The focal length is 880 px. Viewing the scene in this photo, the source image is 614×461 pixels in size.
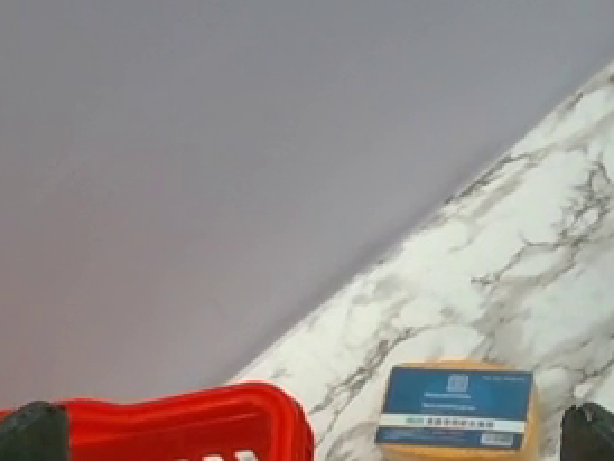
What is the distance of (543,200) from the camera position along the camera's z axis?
714 mm

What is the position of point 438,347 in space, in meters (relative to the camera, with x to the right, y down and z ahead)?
(0.099, 0.089, 0.653)

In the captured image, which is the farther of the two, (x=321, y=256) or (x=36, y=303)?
(x=321, y=256)

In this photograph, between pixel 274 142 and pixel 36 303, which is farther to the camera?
pixel 274 142

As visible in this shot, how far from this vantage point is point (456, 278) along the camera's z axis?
27.23 inches

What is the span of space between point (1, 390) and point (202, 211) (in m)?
0.18

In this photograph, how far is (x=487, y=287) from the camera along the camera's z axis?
2.214 feet

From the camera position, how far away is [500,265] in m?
0.69

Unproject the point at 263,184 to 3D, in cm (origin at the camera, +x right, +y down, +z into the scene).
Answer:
(-3.1, -3.2, 64.7)

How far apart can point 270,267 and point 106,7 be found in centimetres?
23.8

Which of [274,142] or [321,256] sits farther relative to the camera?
[321,256]

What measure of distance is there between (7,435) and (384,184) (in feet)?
1.97

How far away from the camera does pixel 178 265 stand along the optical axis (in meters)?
0.64

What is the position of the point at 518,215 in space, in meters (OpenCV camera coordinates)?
(0.172, -0.011, 0.710)

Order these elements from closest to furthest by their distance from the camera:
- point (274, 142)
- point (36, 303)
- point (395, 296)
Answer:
1. point (36, 303)
2. point (274, 142)
3. point (395, 296)

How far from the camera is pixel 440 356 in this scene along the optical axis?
64.7 centimetres

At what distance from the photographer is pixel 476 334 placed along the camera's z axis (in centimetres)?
64.9

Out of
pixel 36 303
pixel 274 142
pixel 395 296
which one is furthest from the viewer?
pixel 395 296

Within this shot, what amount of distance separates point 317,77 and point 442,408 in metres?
0.25

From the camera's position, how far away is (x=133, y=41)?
1.794 ft

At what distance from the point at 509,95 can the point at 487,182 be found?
75 millimetres

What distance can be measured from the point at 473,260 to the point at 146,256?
0.843 ft

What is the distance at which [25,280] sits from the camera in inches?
22.61
